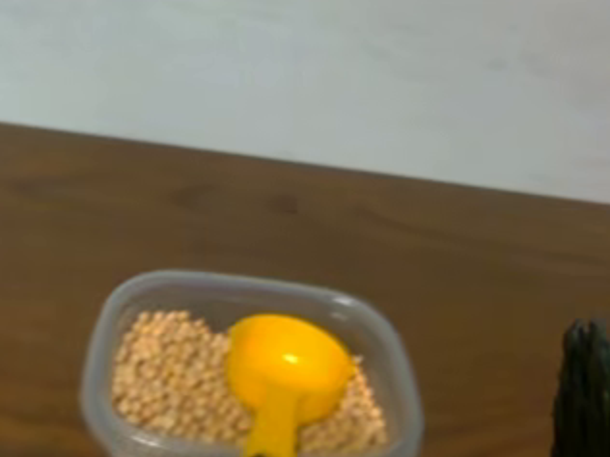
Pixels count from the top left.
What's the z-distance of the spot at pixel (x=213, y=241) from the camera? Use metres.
Roughly 0.495 m from the viewpoint.
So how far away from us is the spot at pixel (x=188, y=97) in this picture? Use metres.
0.583 m or so.
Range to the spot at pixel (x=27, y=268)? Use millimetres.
I'd estimate 421 mm.
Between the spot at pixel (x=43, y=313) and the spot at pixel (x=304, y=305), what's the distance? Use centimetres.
Roughly 17.0 cm in a straight line.
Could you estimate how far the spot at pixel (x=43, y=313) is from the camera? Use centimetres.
The spot at pixel (x=43, y=313) sits about 39.2 cm away.
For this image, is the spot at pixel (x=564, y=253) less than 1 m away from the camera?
yep
